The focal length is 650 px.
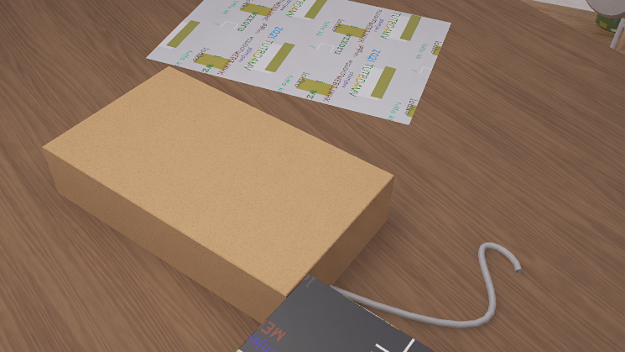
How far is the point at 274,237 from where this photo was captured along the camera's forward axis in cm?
46.2

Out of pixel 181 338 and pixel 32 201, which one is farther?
pixel 32 201

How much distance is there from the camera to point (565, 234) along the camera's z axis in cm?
54.4

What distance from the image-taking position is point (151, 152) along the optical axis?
52.2 cm

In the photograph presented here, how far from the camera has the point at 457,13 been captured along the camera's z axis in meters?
0.801

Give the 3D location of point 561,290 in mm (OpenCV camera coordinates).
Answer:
(195, 89, 502)

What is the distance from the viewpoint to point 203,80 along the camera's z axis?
68.5 centimetres

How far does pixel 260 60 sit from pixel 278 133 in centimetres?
19.5

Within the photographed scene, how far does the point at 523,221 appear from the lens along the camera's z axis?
0.553m

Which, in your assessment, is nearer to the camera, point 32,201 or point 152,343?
point 152,343

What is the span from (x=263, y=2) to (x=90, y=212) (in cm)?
38.0

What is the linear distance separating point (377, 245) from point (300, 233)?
9.1 centimetres

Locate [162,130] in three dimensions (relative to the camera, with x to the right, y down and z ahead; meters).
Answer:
(-0.125, -0.038, 0.542)

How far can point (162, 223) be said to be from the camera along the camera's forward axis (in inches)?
18.65

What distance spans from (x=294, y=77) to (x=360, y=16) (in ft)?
0.500

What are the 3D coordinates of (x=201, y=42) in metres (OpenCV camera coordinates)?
(-0.125, -0.151, 0.736)

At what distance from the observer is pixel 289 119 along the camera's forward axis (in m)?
0.642

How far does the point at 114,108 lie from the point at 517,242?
0.361 meters

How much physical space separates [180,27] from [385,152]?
1.003ft

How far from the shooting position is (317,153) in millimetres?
527
